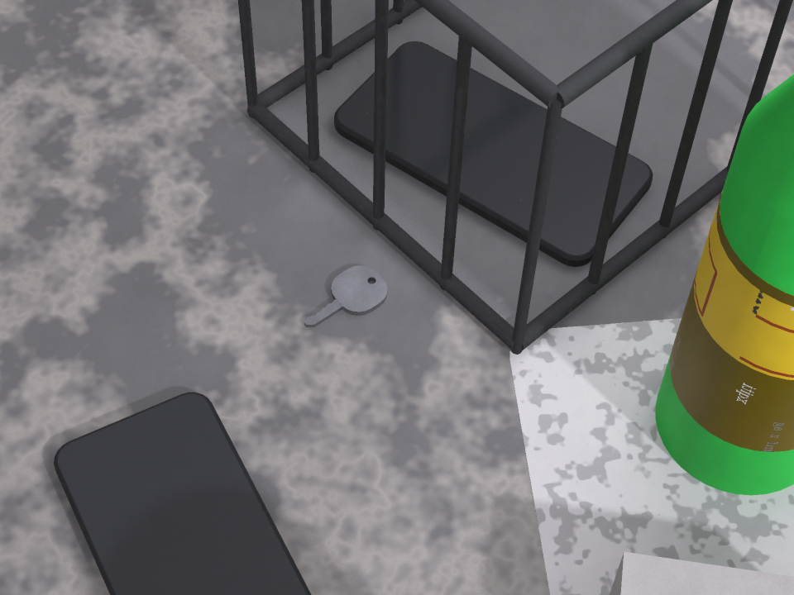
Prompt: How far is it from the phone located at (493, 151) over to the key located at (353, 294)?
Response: 4.3 in

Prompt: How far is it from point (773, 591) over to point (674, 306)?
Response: 6.8 in

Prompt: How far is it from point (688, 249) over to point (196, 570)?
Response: 11.2 in

